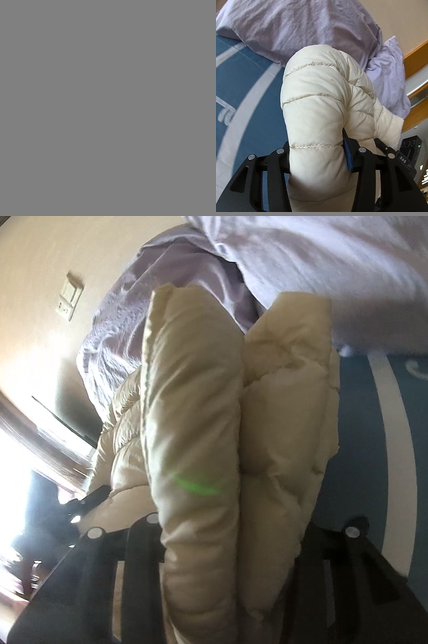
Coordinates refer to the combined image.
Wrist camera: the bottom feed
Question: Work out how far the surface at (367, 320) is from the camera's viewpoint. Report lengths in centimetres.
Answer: 14.4 centimetres.

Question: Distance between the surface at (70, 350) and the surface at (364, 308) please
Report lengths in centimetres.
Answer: 89.9 centimetres.

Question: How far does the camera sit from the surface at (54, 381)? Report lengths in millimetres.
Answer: 843 millimetres.

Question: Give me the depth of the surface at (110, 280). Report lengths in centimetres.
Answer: 35.9 centimetres.

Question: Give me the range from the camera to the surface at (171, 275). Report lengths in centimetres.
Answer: 25.4 centimetres.

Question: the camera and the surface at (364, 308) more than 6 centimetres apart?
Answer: Yes.

